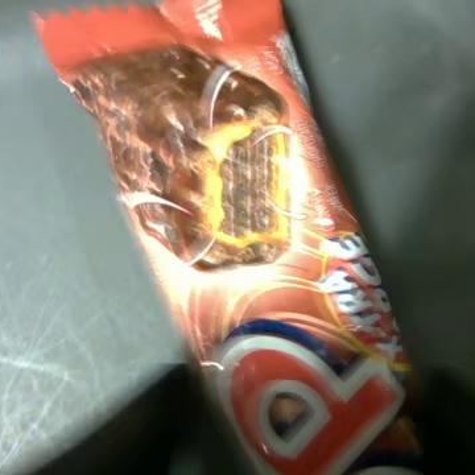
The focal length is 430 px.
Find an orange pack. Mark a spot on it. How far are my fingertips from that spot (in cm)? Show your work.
Where the fingertips would meet: at (295, 389), depth ≈ 9.5 cm
Orange pack: at (178, 70), depth ≈ 8.9 cm
Forward = object depth - fingertip depth = 8.9 - 9.5 = -0.6 cm
Right of the fingertips ≈ -2.4 cm
Down from the fingertips ≈ -6.9 cm
Total distance = sqrt(forward^2 + right^2 + down^2) = sqrt((-0.6)^2 + (-2.4)^2 + (-6.9)^2) = 7.3 cm
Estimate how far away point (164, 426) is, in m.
0.068
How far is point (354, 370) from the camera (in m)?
0.083
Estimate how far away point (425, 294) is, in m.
0.105
